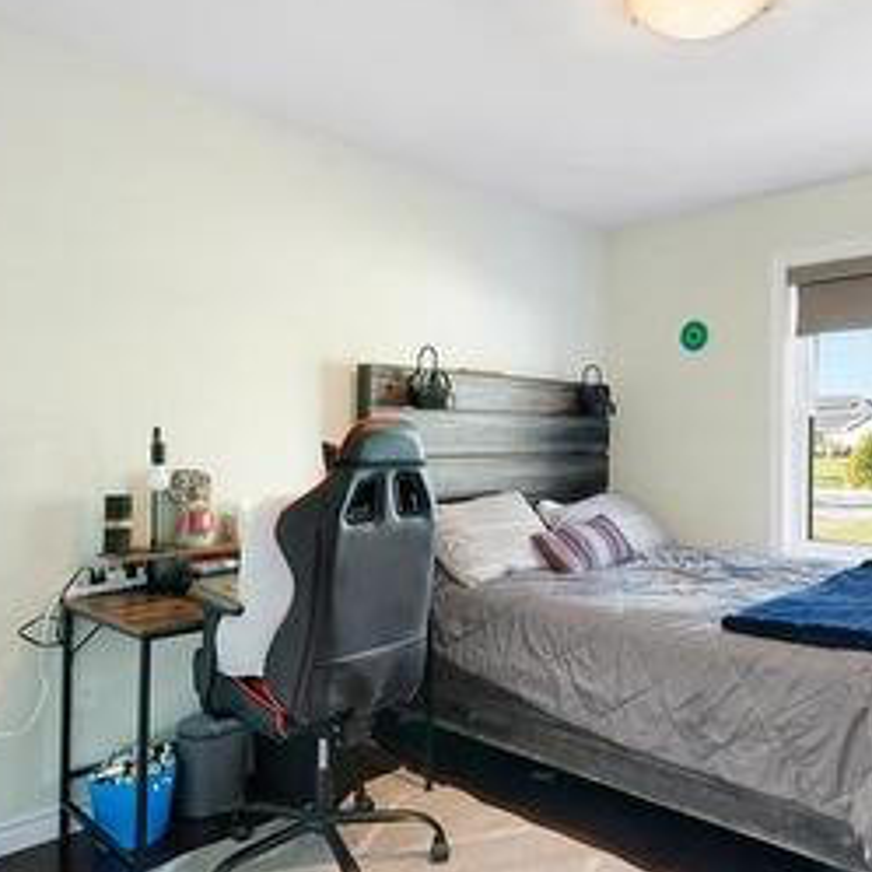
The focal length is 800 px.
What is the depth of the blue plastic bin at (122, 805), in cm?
241.6
